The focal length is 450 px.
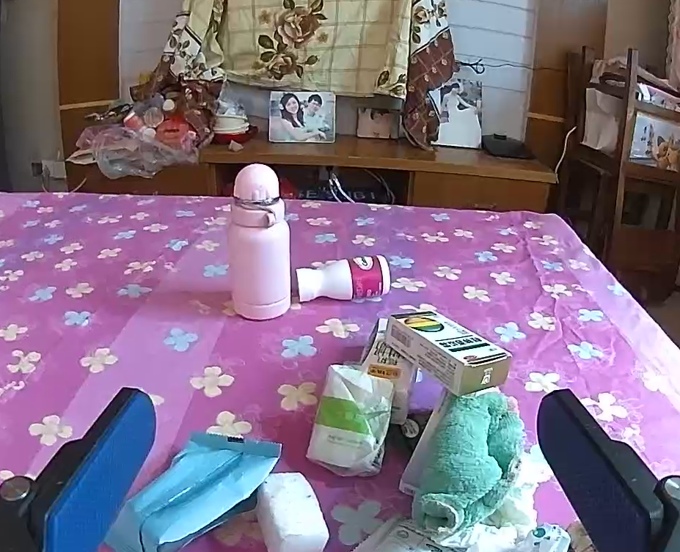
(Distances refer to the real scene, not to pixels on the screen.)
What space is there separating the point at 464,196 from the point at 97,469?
61.98 inches

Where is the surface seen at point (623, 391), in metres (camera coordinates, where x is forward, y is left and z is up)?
(0.388, -0.292, -0.122)

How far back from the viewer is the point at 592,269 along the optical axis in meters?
0.651

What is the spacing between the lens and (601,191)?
138.0cm

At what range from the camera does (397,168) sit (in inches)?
59.17

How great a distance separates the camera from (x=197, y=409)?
365mm

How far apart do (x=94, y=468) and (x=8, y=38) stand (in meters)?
2.398

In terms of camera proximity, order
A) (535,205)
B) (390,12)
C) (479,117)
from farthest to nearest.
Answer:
(479,117)
(535,205)
(390,12)

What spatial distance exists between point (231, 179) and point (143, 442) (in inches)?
62.05

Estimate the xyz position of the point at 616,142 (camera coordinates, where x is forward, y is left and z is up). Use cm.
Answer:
(130.7, -96.4, 45.9)

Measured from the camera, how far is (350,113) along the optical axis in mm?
1705

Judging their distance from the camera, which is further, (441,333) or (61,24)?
(61,24)

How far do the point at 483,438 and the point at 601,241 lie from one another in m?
1.430

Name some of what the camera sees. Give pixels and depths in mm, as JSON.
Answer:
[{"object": "wooden cabinet", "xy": [381, 161], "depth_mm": 1508}, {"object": "white block", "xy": [291, 520], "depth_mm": 232}, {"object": "green-and-white pouch", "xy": [352, 421], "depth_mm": 315}, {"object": "small white bottle", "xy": [345, 278], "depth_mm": 520}, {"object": "small carton", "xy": [451, 351], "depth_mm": 317}, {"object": "green cloth", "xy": [473, 461], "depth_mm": 243}]

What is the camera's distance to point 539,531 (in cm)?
20.6

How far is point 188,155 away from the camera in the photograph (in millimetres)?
1404

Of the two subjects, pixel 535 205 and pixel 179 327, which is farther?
pixel 535 205

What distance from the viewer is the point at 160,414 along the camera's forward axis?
1.162 ft
